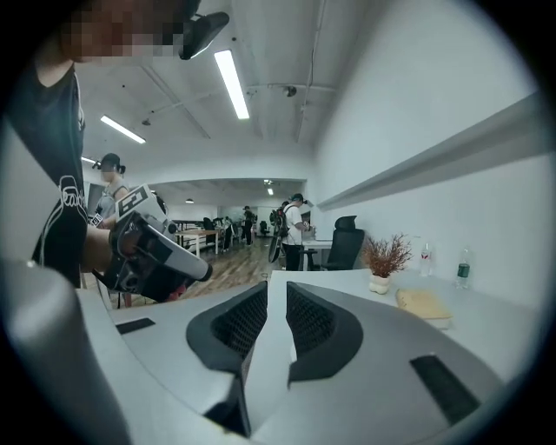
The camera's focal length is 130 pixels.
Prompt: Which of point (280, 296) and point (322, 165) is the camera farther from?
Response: Point (322, 165)

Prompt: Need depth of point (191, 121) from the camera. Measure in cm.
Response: 234 cm

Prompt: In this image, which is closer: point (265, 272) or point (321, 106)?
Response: Point (321, 106)

